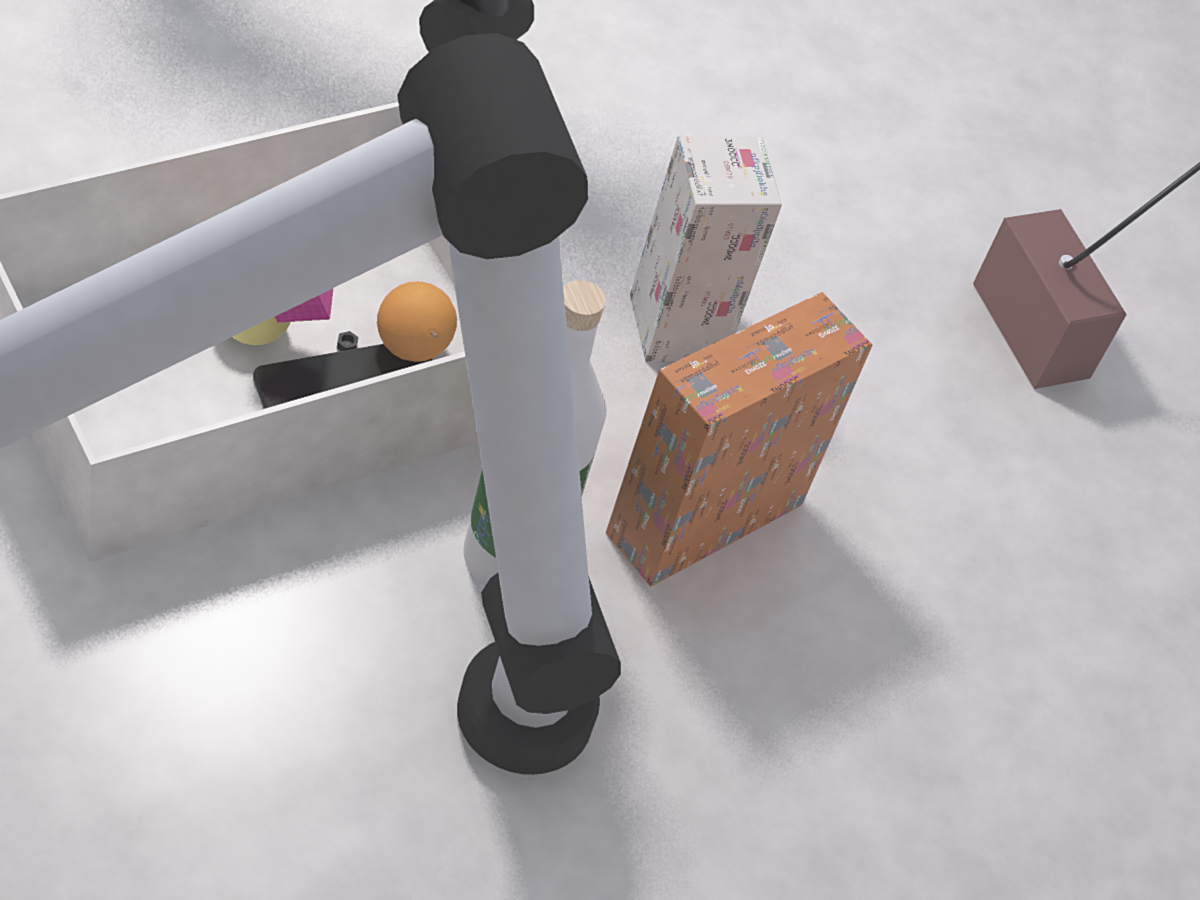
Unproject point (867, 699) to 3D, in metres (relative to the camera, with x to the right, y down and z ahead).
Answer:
(0.203, 0.189, 1.705)

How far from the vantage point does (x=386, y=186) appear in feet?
3.617

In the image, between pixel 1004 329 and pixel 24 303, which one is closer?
pixel 24 303

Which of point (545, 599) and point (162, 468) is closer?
point (545, 599)

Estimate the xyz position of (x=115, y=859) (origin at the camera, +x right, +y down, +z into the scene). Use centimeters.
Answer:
(-32.6, 27.5, 151.1)

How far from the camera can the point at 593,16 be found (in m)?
2.118

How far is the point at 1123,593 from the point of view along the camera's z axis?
181.4 centimetres

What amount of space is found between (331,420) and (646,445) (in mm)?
233

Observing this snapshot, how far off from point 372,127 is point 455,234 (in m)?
0.745

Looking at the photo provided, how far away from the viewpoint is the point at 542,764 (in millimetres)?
1596

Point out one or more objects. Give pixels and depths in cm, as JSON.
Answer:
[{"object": "box", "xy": [704, 244], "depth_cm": 175.9}]

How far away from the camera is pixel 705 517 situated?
169.4 cm

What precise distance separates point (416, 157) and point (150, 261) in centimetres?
14.2

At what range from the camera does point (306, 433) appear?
1655mm

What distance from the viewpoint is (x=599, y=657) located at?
1.512 m

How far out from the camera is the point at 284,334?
1810 mm

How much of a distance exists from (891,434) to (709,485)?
0.904 ft

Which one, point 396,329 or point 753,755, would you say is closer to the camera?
point 753,755
